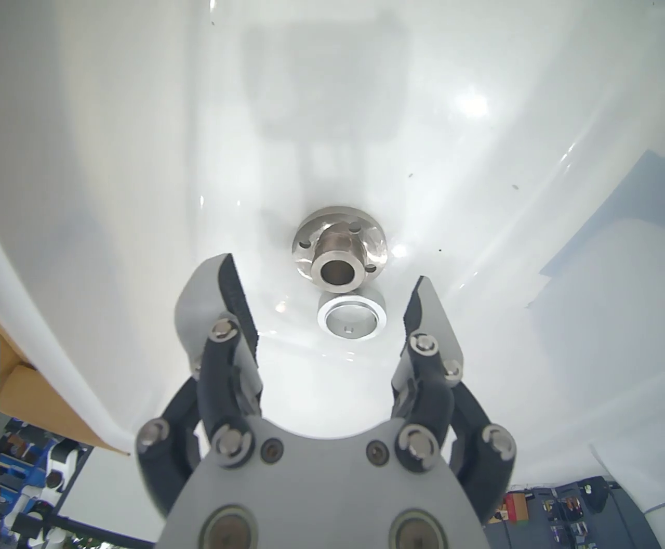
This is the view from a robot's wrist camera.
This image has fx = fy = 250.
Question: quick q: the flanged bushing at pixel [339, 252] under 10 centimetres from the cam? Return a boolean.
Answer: false

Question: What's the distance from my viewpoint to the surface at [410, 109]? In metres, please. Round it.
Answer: 0.11 metres

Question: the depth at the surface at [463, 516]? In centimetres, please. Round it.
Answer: 5 centimetres

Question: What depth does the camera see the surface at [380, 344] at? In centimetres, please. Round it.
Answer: 21 centimetres

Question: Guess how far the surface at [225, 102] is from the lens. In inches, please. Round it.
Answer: 4 inches

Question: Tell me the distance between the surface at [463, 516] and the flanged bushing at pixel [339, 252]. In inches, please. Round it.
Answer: 4 inches

